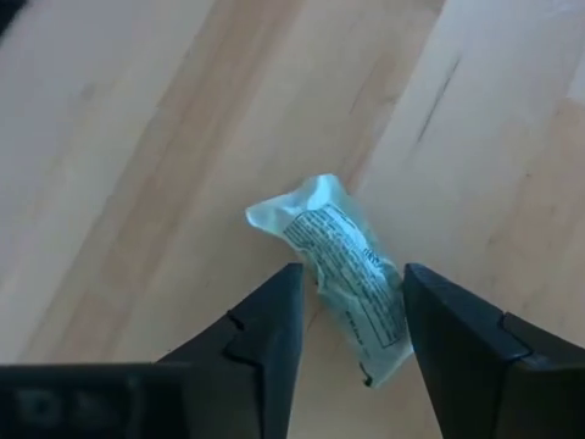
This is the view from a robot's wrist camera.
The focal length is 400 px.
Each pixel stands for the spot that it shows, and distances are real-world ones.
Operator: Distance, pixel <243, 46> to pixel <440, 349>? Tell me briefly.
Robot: Straight-line distance, pixel <243, 46> to pixel <440, 349>: 11.1 cm.
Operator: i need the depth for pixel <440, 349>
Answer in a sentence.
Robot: Pixel <440, 349> appears at a camera distance of 7.8 cm.
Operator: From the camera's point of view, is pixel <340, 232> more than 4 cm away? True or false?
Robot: True.
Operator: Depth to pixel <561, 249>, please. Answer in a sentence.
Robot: Pixel <561, 249> has a depth from the camera of 10.5 cm.
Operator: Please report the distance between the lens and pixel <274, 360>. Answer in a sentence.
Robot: Pixel <274, 360> appears at a camera distance of 7.1 cm.
